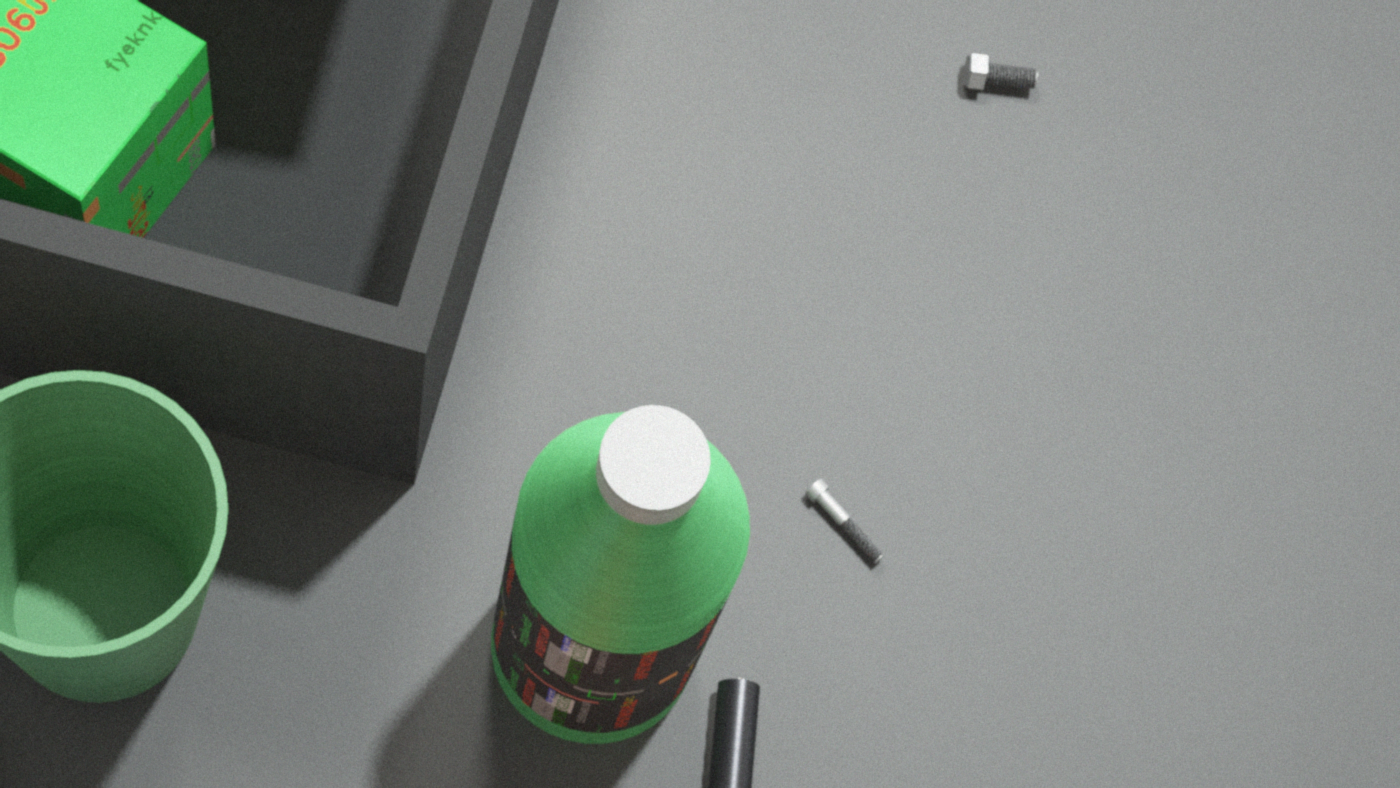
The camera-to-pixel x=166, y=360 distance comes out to 33.5 inches.
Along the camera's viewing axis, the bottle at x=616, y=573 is 29.4 inches out.
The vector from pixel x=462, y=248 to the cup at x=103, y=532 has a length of 6.4 inches.
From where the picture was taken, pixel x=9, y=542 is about 33.5 inches away.
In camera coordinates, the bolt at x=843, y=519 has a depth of 36.0 inches.
